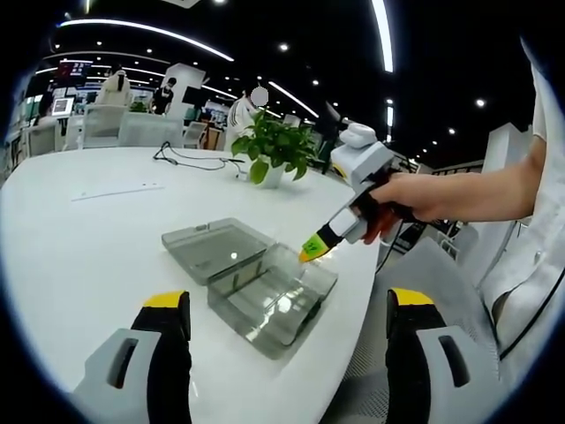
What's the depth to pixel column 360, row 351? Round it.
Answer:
roughly 0.19 m
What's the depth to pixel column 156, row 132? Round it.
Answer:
roughly 0.88 m
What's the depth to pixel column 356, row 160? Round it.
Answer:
roughly 0.21 m
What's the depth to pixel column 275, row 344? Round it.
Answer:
roughly 0.14 m
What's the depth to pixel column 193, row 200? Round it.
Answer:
roughly 0.45 m
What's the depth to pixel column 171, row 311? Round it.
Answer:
roughly 0.07 m
